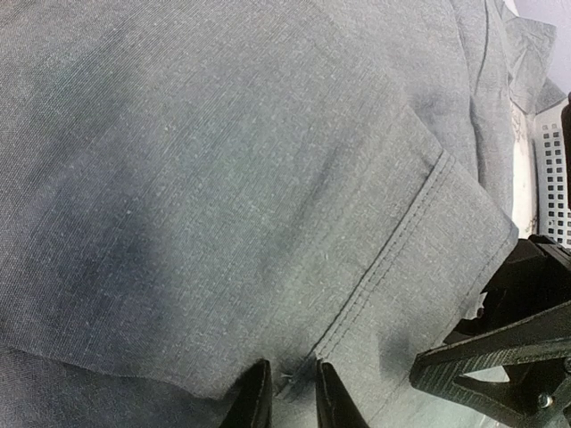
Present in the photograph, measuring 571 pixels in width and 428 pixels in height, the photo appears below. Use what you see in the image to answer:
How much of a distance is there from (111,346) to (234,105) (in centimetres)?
7.6

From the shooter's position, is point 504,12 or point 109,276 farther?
point 504,12

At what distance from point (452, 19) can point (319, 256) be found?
7.16 inches

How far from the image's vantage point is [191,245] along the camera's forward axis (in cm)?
7.7

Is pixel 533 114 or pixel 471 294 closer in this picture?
pixel 471 294

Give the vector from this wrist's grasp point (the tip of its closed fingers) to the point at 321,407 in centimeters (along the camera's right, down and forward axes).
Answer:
(0.8, 0.0, -1.9)

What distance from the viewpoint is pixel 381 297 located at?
0.357 ft

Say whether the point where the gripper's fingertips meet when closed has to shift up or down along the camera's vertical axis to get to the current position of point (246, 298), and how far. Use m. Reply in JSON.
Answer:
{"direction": "up", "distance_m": 0.030}

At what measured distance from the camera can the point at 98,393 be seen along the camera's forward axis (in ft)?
0.208

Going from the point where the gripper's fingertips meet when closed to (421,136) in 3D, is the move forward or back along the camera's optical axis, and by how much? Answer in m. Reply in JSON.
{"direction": "forward", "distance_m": 0.025}

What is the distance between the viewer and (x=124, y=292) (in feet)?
0.223

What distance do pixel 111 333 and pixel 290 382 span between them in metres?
0.062

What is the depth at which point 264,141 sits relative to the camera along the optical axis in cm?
8.7

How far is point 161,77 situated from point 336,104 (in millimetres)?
59

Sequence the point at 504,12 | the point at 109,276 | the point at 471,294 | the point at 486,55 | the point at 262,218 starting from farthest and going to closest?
1. the point at 504,12
2. the point at 486,55
3. the point at 471,294
4. the point at 262,218
5. the point at 109,276

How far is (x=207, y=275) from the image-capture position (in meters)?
0.080

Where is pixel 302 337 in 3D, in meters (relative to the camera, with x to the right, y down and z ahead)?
(0.004, 0.040, 0.097)

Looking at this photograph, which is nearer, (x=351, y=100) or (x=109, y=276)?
(x=109, y=276)

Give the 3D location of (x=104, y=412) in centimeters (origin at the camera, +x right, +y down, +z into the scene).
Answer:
(-5.5, 5.6, 6.4)

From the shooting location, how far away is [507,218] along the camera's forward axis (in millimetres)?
108

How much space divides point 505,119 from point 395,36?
12.6cm

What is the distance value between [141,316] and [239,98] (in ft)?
0.220

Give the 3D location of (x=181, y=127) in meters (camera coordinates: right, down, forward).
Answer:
(-0.029, -0.025, 0.074)

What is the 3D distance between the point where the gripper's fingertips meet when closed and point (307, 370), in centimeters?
0.8

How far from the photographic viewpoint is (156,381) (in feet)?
0.239

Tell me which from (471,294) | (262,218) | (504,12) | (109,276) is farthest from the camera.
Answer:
(504,12)

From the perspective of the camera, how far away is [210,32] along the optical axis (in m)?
0.076
